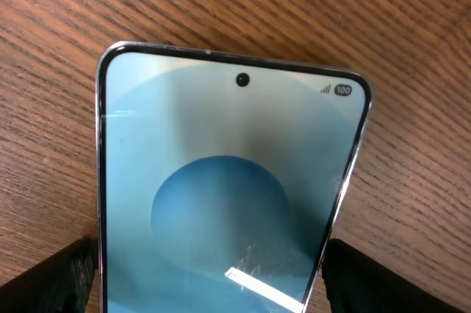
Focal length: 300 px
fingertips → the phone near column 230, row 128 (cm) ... 4
